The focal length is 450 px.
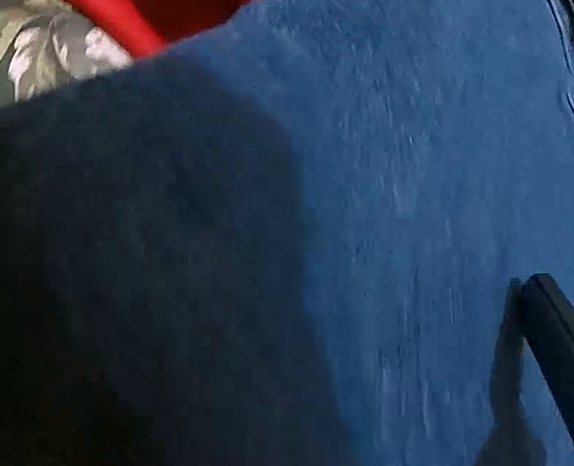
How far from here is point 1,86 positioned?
0.084 metres

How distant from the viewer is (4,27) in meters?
0.086

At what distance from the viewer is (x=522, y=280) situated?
3.97 inches

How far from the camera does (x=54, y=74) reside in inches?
3.74

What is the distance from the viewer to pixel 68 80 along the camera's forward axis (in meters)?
0.098

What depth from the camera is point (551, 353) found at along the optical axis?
83mm

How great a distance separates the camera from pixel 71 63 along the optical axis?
9.9 centimetres

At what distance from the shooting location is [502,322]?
9.6 centimetres
